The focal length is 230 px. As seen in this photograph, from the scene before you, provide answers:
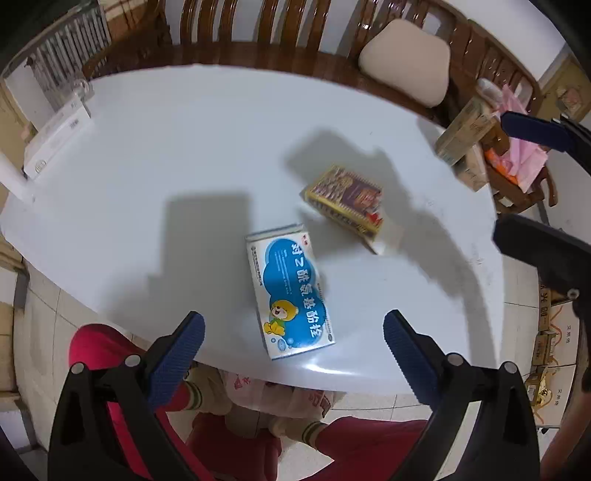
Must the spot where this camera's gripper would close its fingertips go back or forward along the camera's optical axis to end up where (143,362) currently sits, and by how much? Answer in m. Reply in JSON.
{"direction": "back", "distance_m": 0.069}

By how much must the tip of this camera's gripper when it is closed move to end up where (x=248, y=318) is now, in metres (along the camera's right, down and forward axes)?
(-0.042, 0.031, 0.075)

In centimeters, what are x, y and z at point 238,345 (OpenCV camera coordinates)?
(-5.2, 9.1, 19.7)

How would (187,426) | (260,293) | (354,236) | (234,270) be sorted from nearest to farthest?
(260,293) < (234,270) < (354,236) < (187,426)

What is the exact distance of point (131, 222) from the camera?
8.56 inches

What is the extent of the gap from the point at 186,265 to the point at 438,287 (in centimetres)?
29.2

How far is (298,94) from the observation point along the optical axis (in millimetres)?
316

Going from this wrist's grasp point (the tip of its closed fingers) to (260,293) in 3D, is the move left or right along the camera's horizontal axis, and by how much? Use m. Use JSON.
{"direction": "left", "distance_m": 0.028}

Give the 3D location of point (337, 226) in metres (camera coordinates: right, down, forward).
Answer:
(0.049, -0.024, 0.246)

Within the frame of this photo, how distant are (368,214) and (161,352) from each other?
204mm

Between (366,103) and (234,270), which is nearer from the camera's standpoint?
(234,270)

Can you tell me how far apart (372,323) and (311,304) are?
7.7 cm

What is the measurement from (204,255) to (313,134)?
0.711ft

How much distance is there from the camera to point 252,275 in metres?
0.198

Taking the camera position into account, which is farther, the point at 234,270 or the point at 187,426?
the point at 187,426

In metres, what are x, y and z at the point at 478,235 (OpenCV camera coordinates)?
(0.298, -0.021, 0.275)

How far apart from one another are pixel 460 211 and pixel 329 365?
29.8cm

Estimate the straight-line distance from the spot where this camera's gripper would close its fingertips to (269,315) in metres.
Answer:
0.065

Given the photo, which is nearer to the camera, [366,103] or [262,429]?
[366,103]

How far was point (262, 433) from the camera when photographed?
0.538 meters

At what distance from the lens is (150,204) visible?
8.93 inches

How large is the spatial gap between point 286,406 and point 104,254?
0.480 metres

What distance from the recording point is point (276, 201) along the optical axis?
247 millimetres

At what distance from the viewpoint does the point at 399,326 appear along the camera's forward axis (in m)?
0.090

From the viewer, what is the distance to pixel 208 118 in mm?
278

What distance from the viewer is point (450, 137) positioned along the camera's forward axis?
0.273m

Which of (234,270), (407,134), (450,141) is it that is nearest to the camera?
(234,270)
